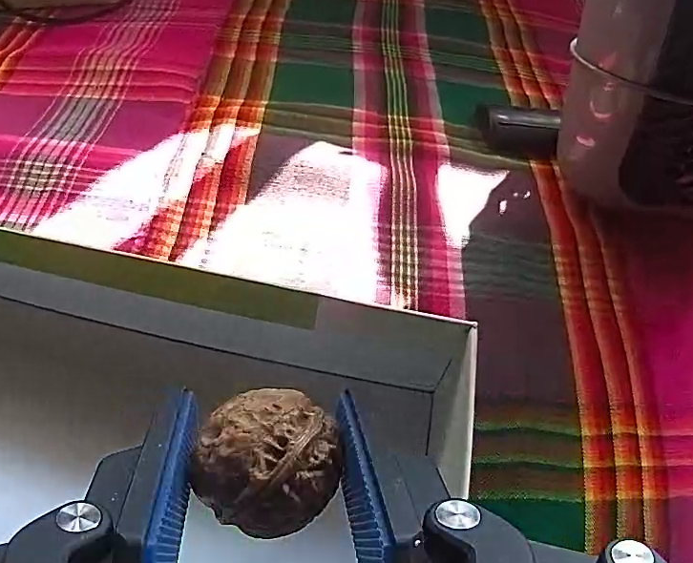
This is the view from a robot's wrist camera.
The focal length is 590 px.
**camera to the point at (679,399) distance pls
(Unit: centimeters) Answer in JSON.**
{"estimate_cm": 17.2}

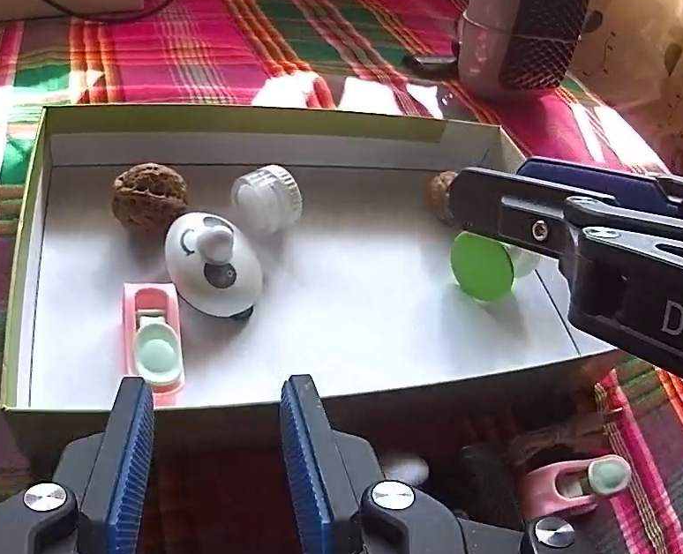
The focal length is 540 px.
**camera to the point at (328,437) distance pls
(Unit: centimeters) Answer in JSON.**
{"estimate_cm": 9.9}

